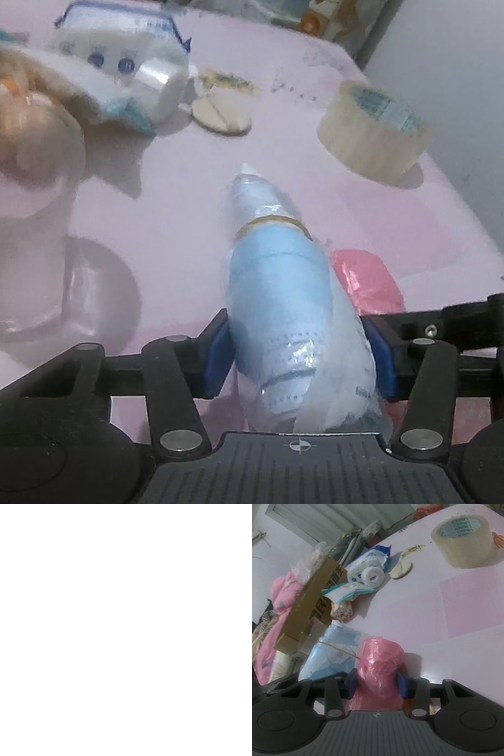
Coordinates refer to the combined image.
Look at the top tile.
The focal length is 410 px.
Where along the depth axis is the blue mask bag @ (x=284, y=298), counting from the camera?
A. 47.5 cm B. 11.5 cm C. 23.4 cm
B
For this image, determine the depth of the spot at (x=179, y=139).
A. 28.6 cm B. 44.9 cm
A
Which object lies further away from the lens, the spot at (x=294, y=391) or the spot at (x=149, y=295)?
A. the spot at (x=294, y=391) B. the spot at (x=149, y=295)
B
Who's farther from the camera here, the spot at (x=10, y=75) or the spot at (x=301, y=278)?
A. the spot at (x=10, y=75) B. the spot at (x=301, y=278)
A
Estimate how far from the lens the spot at (x=385, y=160) is.
A. 33.4 cm B. 54.4 cm
A
So how far away from us is the spot at (x=21, y=222) in this picture?
A. 11.0 cm B. 5.4 cm C. 2.7 cm
A
Based on this photo, what's the distance between the spot at (x=301, y=278) and the blue mask bag @ (x=284, y=298)?
0.9 cm.
